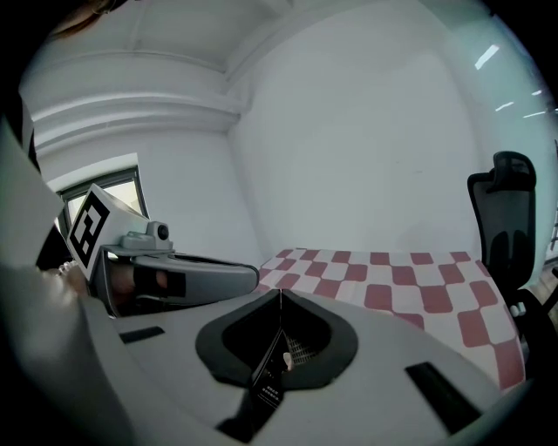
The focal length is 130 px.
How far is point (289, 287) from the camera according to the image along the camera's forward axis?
1.303 feet

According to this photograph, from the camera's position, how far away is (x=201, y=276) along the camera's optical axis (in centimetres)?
8.5

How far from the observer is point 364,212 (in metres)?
0.89

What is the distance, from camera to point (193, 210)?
113.6 centimetres

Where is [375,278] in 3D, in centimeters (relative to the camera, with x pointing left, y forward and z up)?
(-26.8, 31.1, -15.9)

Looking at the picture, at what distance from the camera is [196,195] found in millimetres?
1168

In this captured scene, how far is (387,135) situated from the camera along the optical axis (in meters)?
0.62

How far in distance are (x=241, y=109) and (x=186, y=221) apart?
1302 millimetres

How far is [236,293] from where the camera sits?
101 mm

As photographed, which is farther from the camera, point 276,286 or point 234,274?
point 276,286

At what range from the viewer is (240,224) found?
1573 millimetres

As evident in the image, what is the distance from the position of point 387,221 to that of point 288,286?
0.88m

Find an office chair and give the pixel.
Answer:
[501,218]

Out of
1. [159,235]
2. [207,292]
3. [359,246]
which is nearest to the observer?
[207,292]

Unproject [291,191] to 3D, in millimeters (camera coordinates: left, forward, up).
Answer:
(-97, 1193, 291)

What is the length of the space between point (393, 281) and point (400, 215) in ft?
2.44

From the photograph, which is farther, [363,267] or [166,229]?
[363,267]

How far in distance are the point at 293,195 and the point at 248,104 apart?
1.12 m
